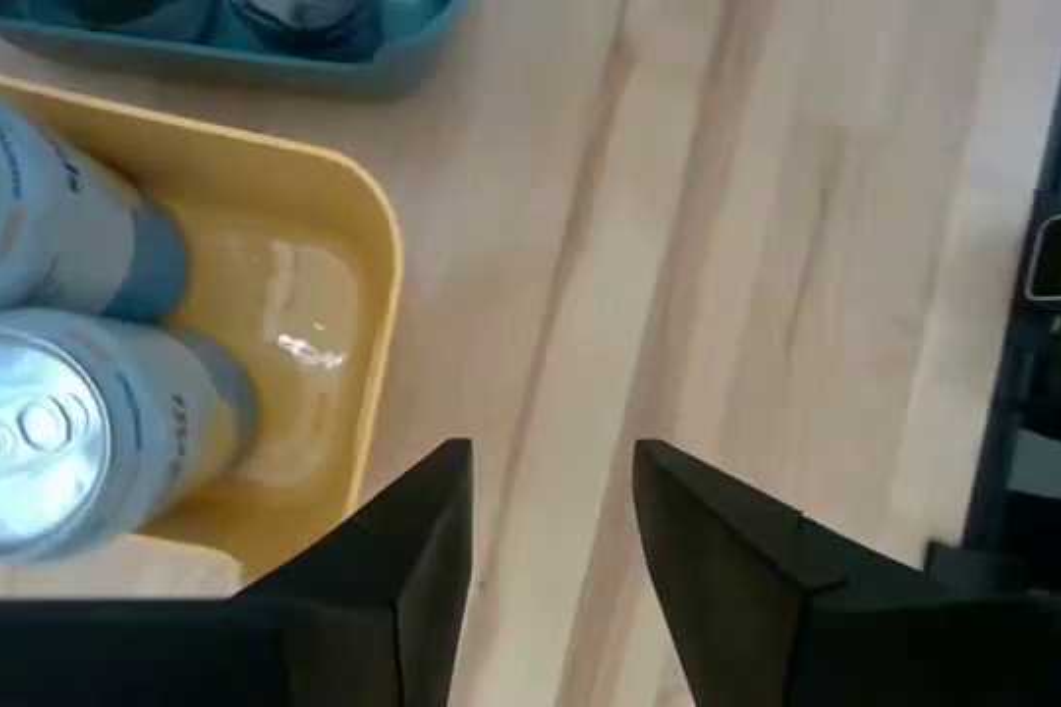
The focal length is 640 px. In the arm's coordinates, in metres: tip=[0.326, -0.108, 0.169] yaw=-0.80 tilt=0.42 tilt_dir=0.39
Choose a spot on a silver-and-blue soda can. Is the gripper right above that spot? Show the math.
Silver-and-blue soda can: pixel (59, 419)
Spot straight below the gripper: (466, 418)
Offset right in the image ≈ -0.108 m
Offset up in the image ≈ 0.007 m
Image right, in the arm's axes = (cos(yaw), sin(yaw)) = (cos(-0.80), sin(-0.80)) = (0.697, -0.717)
Image up, in the arm's axes = (-sin(yaw), cos(yaw)) = (0.717, 0.697)
Move = offset right × image right + offset up × image up = -0.108 × (0.697, -0.717) + 0.007 × (0.717, 0.697) = (-0.070, 0.082) m
Target = tip + move = (0.326, -0.108) + (-0.070, 0.082) = (0.256, -0.026) m
Distance to move = √((-0.070)² + 0.082²) = 0.108 m
Lined up (within 0.02 m)? 0.108 ≥ 0.02, so no
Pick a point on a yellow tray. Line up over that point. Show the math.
Yellow tray: pixel (278, 205)
Spot straight below the gripper: (466, 418)
Offset right in the image ≈ -0.078 m
Offset up in the image ≈ 0.087 m
Image right, in the arm's axes = (cos(yaw), sin(yaw)) = (cos(-0.80), sin(-0.80)) = (0.697, -0.717)
Image up, in the arm's axes = (-sin(yaw), cos(yaw)) = (0.717, 0.697)
Move = offset right × image right + offset up × image up = -0.078 × (0.697, -0.717) + 0.087 × (0.717, 0.697) = (0.008, 0.117) m
Target = tip + move = (0.326, -0.108) + (0.008, 0.117) = (0.334, 0.009) m
Distance to move = √(0.008² + 0.117²) = 0.117 m
Lined up to begin with (within 0.02 m)? 0.117 ≥ 0.02, so no
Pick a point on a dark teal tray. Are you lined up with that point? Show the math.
Dark teal tray: pixel (230, 59)
Spot straight below the gripper: (466, 418)
Offset right in the image ≈ -0.090 m
Offset up in the image ≈ 0.134 m
Image right, in the arm's axes = (cos(yaw), sin(yaw)) = (cos(-0.80), sin(-0.80)) = (0.697, -0.717)
Image up, in the arm's axes = (-sin(yaw), cos(yaw)) = (0.717, 0.697)
Move = offset right × image right + offset up × image up = -0.090 × (0.697, -0.717) + 0.134 × (0.717, 0.697) = (0.033, 0.158) m
Target = tip + move = (0.326, -0.108) + (0.033, 0.158) = (0.359, 0.050) m
Distance to move = √(0.033² + 0.158²) = 0.161 m
Lined up (within 0.02 m)? 0.161 ≥ 0.02, so no
